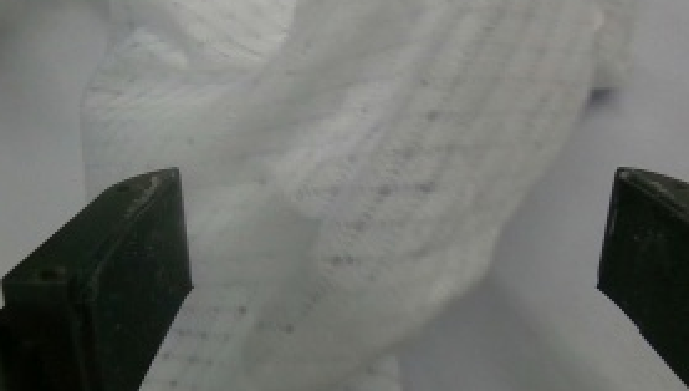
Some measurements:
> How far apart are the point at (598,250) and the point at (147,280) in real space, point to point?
approx 0.121 meters
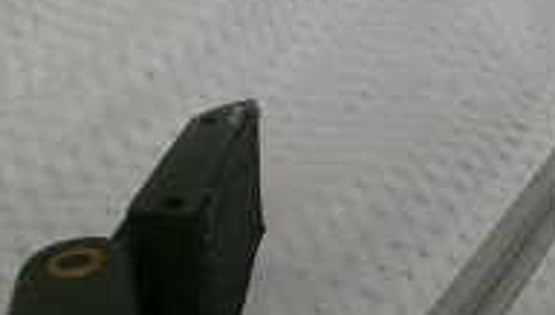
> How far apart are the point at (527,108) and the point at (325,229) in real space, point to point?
approx 0.087 meters
